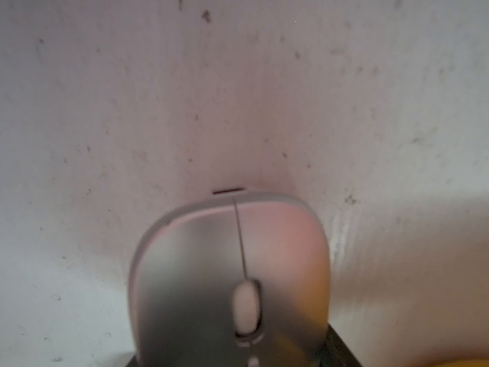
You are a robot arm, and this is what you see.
[request] Is the fingertip distance to the silver mouse shorter than 50mm?
[reply] yes
